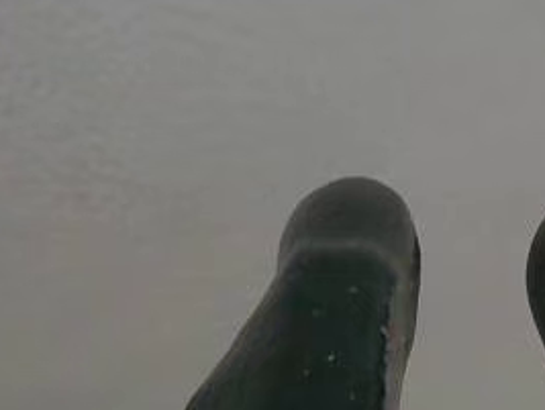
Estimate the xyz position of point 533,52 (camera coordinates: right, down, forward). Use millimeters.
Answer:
(77, -45, 234)

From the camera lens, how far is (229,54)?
239mm

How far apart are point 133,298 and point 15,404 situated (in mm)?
91

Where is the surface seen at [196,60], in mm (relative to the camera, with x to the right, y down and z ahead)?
(-21, -41, 241)

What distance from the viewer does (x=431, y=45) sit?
23.5cm

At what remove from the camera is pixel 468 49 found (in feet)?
0.770

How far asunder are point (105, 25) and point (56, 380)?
0.177m

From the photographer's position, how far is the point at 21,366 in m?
0.352

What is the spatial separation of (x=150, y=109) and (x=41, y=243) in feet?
0.239

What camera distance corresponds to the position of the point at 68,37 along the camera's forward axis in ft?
0.780

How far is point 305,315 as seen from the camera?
0.229 feet

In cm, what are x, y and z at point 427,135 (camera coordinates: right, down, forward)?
(4.9, -2.2, 25.8)

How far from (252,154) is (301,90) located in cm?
2.9

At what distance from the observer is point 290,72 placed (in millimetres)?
243

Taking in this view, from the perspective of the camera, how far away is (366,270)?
0.077 metres

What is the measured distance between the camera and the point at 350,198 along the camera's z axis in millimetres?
93
